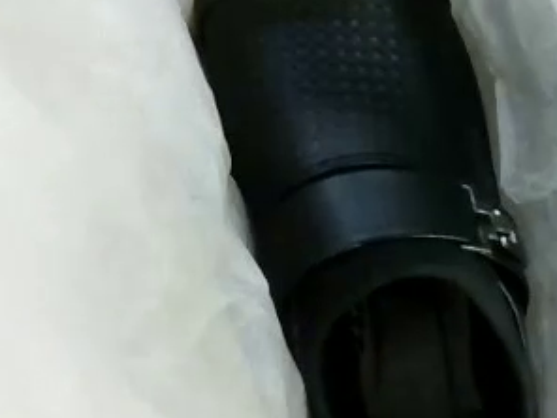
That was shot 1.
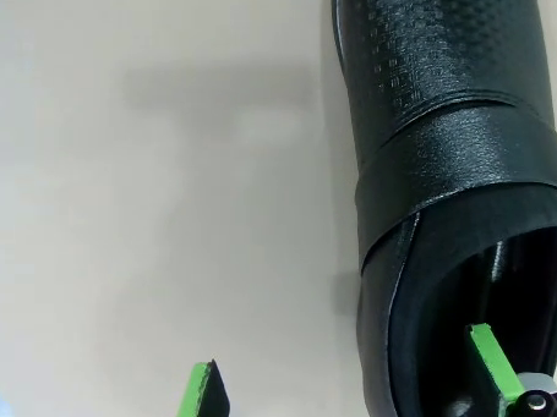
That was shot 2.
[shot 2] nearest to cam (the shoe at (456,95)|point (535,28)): the shoe at (456,95)
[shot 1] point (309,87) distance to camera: 17cm
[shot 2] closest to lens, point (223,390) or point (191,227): point (223,390)
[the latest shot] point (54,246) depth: 20cm
